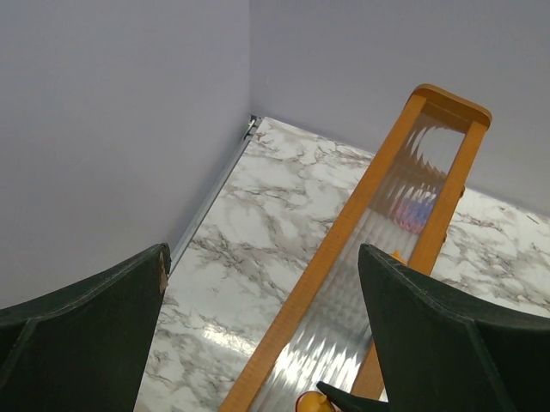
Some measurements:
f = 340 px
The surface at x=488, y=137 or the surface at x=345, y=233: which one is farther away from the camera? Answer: The surface at x=488, y=137.
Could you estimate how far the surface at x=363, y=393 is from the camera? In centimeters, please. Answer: About 27.7 centimetres.
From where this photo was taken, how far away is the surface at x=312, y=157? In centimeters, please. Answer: About 76.3 centimetres.
